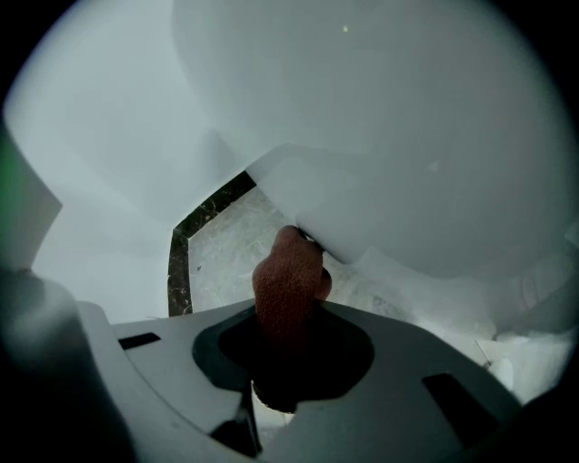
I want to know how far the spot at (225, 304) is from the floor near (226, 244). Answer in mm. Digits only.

215

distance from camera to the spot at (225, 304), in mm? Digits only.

352

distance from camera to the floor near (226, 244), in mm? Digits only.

482

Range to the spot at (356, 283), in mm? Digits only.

271

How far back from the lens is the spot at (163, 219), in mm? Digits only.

485

